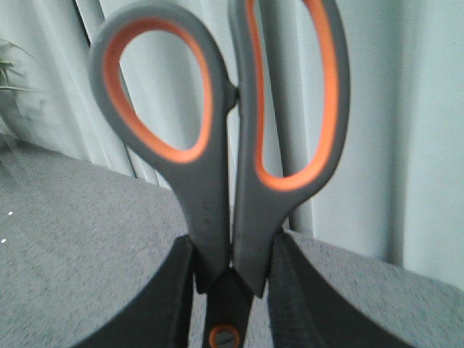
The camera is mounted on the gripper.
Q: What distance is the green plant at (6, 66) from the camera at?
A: Roughly 0.778 m
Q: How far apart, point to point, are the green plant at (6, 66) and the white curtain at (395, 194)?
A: Roughly 0.812 m
